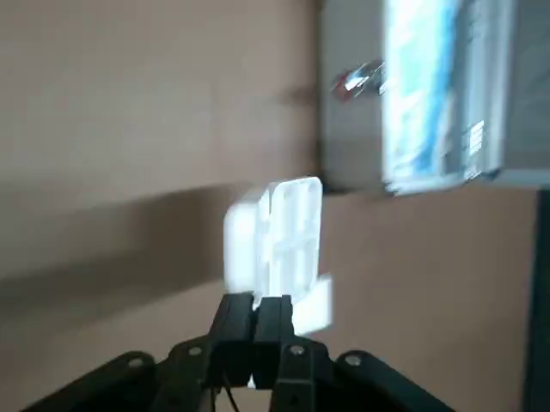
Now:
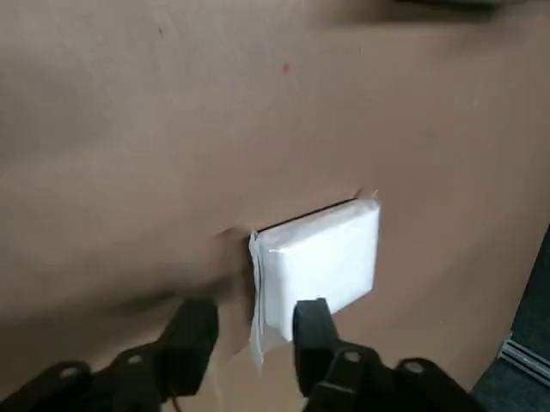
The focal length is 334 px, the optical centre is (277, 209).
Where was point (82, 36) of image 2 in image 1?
[226, 201]
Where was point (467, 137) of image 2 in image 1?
[413, 231]
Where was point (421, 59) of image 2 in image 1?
[367, 194]
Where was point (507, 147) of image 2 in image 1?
[456, 237]
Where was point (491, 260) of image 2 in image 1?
[470, 324]
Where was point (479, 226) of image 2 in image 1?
[445, 292]
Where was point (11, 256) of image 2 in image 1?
[195, 269]
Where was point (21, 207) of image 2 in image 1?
[201, 253]
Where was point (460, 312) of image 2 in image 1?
[447, 365]
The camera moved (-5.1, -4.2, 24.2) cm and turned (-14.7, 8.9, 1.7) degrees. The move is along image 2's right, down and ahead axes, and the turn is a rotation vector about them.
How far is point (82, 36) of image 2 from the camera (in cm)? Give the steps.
Same point in image 1: (226, 201)
Lens distortion: small
Corrected for the turn = (226, 201) rotated by (14.7, -8.9, -1.7) degrees = (166, 113)
Parallax in x = 166 - 82 = 84 px
Pixels from centre = 166 - 277 = -111 px
Depth = (focal length · move right - pixels from centre · move ahead) / parallax = (334 · (-5.1) - (-111) · 24.2) / 84 = (-1703.4 - (-2686.2)) / 84 = 982.8 / 84 = 11.7 cm
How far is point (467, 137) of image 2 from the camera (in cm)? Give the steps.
Same point in image 1: (413, 231)
Lens distortion: small
Corrected for the turn = (413, 231) rotated by (14.7, -8.9, -1.7) degrees = (357, 142)
Parallax in x = 357 - 467 = -110 px
Pixels from centre = 357 - 277 = 80 px
Depth = (focal length · move right - pixels from centre · move ahead) / parallax = (334 · (-5.1) - 80 · 24.2) / (-110) = (-1703.4 - 1936) / (-110) = -3639.4 / (-110) = 33.1 cm
